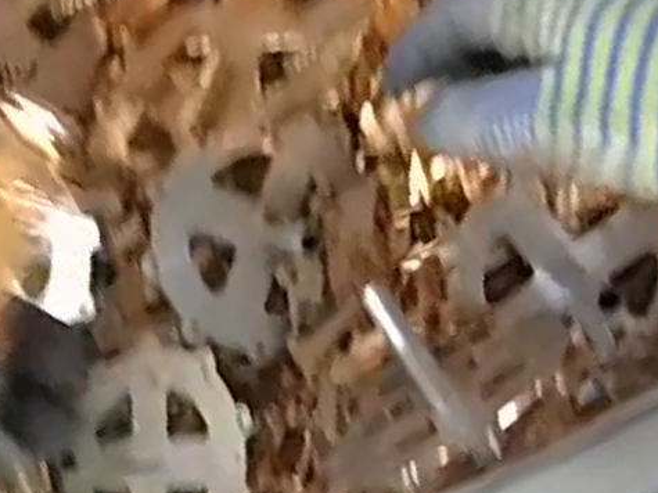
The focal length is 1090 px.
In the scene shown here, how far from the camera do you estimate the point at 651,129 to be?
0.342m

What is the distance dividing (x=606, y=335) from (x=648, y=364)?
0.033 m

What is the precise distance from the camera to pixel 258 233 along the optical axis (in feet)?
1.973

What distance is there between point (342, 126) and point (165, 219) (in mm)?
115

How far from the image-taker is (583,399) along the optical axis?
59.8 centimetres

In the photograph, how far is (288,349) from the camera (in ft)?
1.982

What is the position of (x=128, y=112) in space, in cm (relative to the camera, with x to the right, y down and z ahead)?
(-11.1, -7.3, 59.8)

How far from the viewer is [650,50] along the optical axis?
347 millimetres

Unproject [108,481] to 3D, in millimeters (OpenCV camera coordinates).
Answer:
(-128, 136, 615)

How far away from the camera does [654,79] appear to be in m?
0.343

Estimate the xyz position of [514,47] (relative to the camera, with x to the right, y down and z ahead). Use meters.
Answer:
(0.061, -0.066, 0.377)

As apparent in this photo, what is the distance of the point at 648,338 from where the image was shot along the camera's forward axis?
59.9cm

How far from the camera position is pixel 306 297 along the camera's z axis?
593mm

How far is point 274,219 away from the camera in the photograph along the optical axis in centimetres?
59.2
